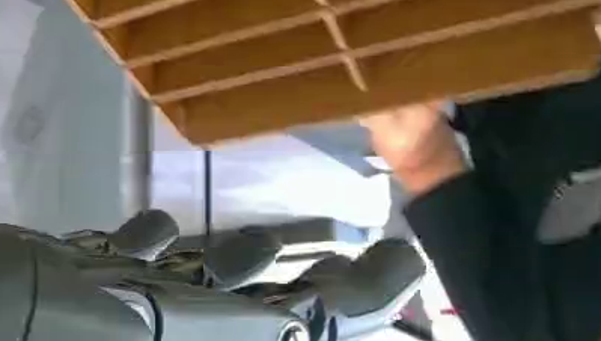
(1) What's the camera depth reading for the spot at pixel (205, 32)? I need it in inches. Return JSON.
Solution: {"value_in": 11.2}
(2) Estimate the distance from the camera to the spot at pixel (565, 205). I need it in inches. Return JSON.
Solution: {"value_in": 34.9}
(3) how far away is the spot at pixel (187, 17) from the camera in this shot
I need it in inches. Return JSON.
Solution: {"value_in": 11.4}
(4) Who's closer to the camera, the spot at pixel (494, 228) or the spot at pixel (65, 115)? Return JSON.
Solution: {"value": "spot at pixel (494, 228)"}
(5) Estimate the true distance between the spot at pixel (189, 58) and the spot at pixel (205, 32). I need it in inches. Return JSON.
Solution: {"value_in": 1.3}
